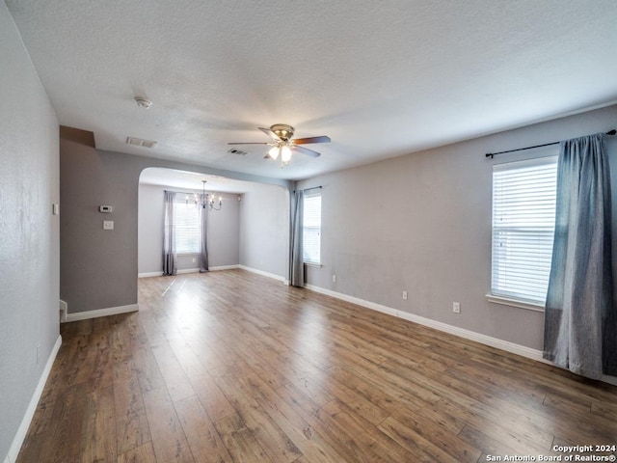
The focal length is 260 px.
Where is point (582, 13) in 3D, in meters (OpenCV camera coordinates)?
(1.52, -1.21, 1.43)

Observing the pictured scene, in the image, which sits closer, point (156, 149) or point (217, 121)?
point (217, 121)

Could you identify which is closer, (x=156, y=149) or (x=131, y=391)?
(x=131, y=391)

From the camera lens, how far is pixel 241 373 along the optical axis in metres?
2.49

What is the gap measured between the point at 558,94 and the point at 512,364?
2669 mm

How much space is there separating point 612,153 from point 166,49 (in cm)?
394

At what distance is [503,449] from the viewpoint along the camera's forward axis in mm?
1660

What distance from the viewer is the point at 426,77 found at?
2018 mm

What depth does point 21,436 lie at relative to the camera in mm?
1656

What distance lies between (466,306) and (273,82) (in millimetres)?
3484

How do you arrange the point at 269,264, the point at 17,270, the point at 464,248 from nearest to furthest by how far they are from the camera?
1. the point at 17,270
2. the point at 464,248
3. the point at 269,264

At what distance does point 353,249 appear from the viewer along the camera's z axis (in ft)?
16.2

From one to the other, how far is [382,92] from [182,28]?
5.11 feet

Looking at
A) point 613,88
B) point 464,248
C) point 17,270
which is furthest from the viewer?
point 464,248

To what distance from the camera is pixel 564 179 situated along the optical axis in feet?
8.59

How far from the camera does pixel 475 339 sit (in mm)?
3281

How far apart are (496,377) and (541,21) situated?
2847mm

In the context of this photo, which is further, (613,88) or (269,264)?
(269,264)

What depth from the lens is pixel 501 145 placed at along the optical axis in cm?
311

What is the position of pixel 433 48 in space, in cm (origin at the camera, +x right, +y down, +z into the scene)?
(82, -121, 170)

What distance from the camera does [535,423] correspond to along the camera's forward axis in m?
1.90

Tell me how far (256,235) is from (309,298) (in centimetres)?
347

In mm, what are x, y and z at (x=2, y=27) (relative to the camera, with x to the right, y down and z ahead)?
(-1619, -1078, 1358)
